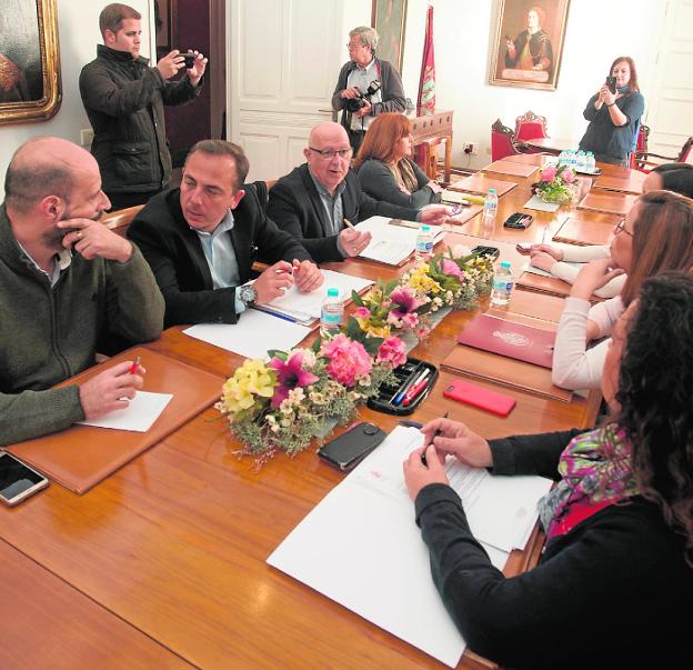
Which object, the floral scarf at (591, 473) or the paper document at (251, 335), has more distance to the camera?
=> paper document
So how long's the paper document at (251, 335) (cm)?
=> 34.3
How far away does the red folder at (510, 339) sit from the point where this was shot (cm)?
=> 264.1
